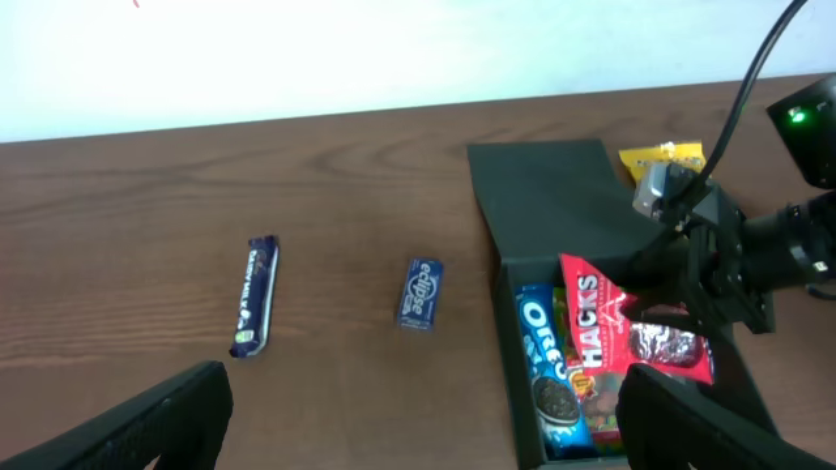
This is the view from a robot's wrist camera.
- The arm must reach the Oreo bar near <419, 299>, starting from the blue Cadbury Dairy Milk bar near <263, 261>; which direction across the image is that, left or right?
= right
- In this frame rotated by 180 degrees, is the blue Cadbury Dairy Milk bar near <263, 261> to the right or left of the Oreo bar near <419, 299>?
= right
